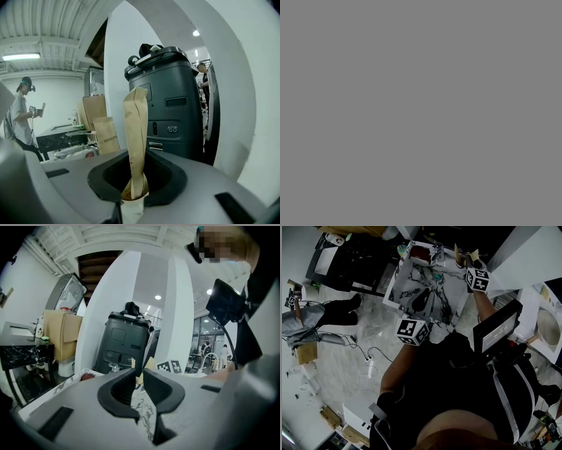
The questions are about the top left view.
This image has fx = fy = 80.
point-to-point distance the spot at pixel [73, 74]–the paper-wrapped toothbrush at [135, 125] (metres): 3.319
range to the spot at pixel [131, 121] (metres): 0.082
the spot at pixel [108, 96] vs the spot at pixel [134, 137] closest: spot at pixel [134, 137]
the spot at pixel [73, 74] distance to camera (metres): 1.999
